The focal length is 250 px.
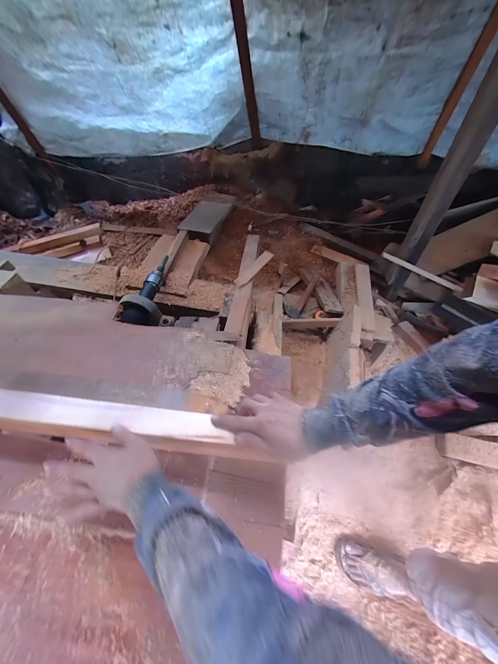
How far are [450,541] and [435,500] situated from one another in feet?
0.365

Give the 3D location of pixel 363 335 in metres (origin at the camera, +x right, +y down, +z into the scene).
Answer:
(0.407, 0.013, 0.889)

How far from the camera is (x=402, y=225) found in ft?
4.973

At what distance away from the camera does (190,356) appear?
0.595 metres

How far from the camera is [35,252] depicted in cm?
150.8

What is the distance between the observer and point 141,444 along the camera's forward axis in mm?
382

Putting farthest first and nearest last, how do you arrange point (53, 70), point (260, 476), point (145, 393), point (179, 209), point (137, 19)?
point (179, 209) → point (53, 70) → point (137, 19) → point (145, 393) → point (260, 476)

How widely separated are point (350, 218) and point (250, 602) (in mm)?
1884

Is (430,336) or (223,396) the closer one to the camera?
(223,396)

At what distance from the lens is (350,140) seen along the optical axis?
135.3 centimetres

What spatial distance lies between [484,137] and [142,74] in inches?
55.64

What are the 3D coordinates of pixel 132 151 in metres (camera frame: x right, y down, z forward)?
(-0.734, -1.141, 1.588)

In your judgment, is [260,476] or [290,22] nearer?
[260,476]

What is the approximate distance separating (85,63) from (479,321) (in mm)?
2120

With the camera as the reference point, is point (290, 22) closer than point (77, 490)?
No

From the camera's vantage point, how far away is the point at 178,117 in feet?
4.431

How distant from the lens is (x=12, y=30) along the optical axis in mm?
1151

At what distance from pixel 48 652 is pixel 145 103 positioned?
1.885 metres

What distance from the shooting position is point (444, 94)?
3.901ft

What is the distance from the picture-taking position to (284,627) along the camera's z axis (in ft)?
0.572

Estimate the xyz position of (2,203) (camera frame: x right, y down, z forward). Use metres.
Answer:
(-1.701, -0.886, 1.735)

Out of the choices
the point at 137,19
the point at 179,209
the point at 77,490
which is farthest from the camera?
the point at 179,209

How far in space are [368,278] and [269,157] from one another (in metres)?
1.093
